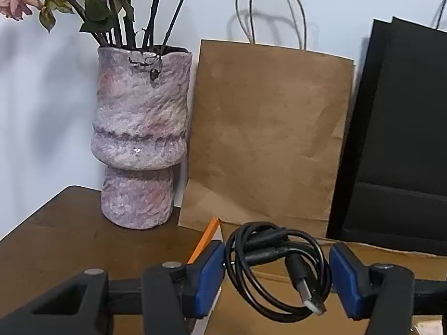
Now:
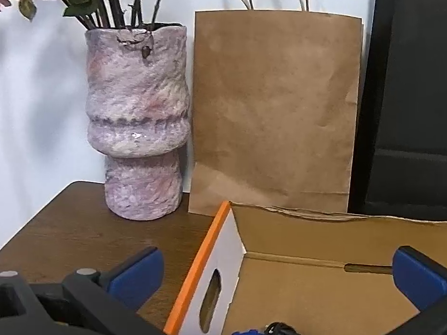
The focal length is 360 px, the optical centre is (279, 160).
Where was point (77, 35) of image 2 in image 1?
[87, 49]
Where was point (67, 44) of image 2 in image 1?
[76, 55]
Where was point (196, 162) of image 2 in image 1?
[189, 179]
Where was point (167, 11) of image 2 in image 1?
[176, 36]
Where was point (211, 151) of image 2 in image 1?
[204, 170]
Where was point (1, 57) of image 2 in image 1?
[11, 58]
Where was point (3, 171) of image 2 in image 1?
[1, 167]
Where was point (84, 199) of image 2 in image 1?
[80, 203]
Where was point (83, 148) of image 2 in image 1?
[82, 155]
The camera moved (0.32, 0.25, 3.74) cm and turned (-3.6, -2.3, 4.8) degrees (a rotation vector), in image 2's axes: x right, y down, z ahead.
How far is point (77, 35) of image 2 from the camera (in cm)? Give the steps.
Match in image 1: (87, 49)
Lens distortion: too large to triangulate
Depth ~ 45.8 cm
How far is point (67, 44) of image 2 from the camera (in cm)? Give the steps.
Match in image 1: (76, 55)
Lens distortion: too large to triangulate
Depth ~ 46.4 cm
